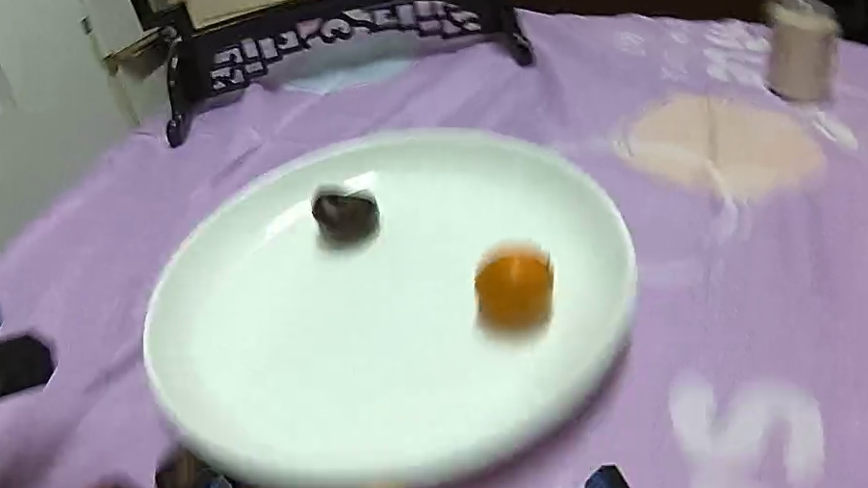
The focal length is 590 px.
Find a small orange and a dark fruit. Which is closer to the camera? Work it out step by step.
Small orange: at (515, 286), depth: about 26.8 cm
Dark fruit: at (346, 214), depth: about 34.1 cm
Depths: 26.8 < 34.1
Closer to the camera: small orange
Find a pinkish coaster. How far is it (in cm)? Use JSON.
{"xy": [720, 149], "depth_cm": 37.1}
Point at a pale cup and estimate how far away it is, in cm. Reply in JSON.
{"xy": [802, 48], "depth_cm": 38.0}
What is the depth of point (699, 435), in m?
0.226
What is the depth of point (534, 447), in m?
0.243
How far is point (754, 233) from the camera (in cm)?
30.4
